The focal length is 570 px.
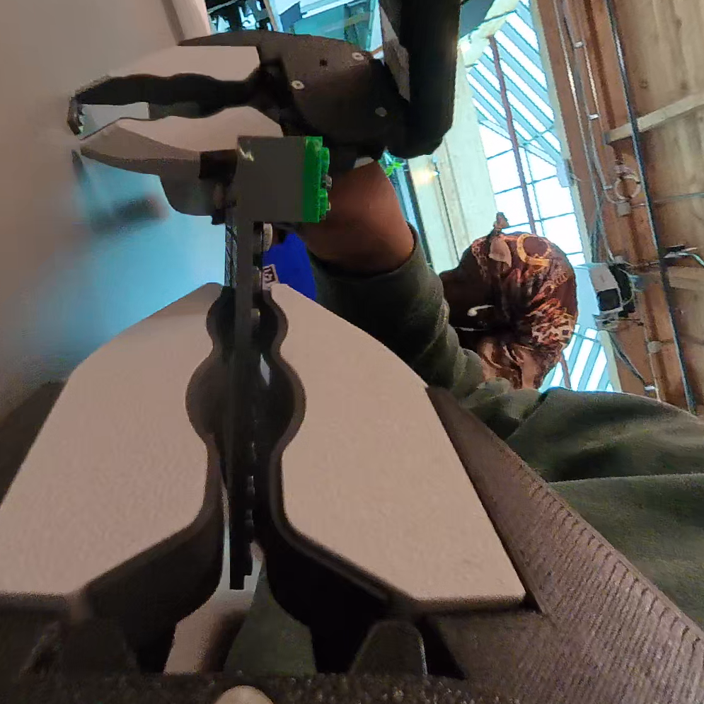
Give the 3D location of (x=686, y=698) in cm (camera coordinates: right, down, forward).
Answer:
(3.1, 3.3, 6.3)

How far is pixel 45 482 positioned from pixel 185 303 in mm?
50

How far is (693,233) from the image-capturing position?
4926mm

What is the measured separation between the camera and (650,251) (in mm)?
5311

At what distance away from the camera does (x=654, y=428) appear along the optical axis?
0.398 metres

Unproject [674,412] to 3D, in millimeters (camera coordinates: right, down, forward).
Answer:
(201, 38, 415)

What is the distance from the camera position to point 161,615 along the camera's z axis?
0.069m

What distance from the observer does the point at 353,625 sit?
0.071 m

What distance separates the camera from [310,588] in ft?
0.236

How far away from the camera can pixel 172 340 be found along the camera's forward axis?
10.0 centimetres

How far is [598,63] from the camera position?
5.215m

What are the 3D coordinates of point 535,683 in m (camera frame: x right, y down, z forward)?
(0.017, 0.032, 0.062)

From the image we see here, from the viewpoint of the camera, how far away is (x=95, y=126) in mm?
269
